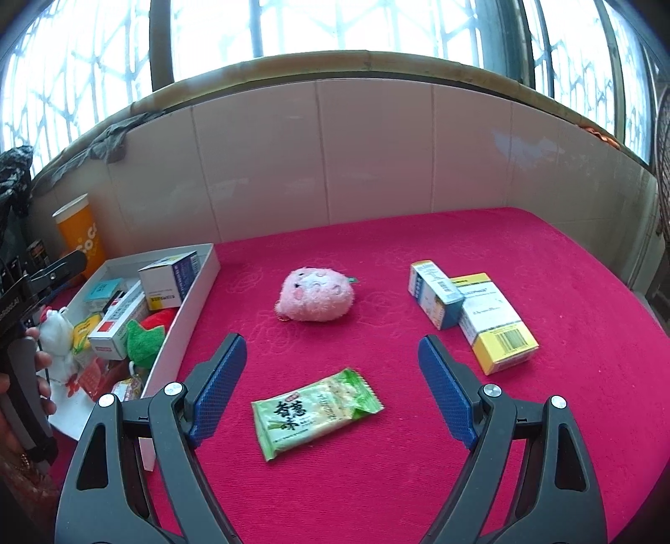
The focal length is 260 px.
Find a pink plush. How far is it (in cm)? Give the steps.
Location: (316, 295)
Edge pixels: (279, 293), (354, 296)
Size in pixels = sqrt((354 - 279)^2 + (296 - 293)^2) = 75 px
Actual size ≈ 7.2 cm
Depth = focal length * actual size / size in pixels = 260 * 7.2 / 75 = 25.0 cm
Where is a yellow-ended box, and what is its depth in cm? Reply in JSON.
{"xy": [496, 320], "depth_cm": 20.3}
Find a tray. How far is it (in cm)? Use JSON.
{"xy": [189, 318], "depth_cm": 24.7}
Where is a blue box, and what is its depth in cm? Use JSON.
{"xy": [436, 293], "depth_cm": 22.5}
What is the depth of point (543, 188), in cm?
45.0
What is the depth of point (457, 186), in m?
0.430
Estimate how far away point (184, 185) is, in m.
0.362
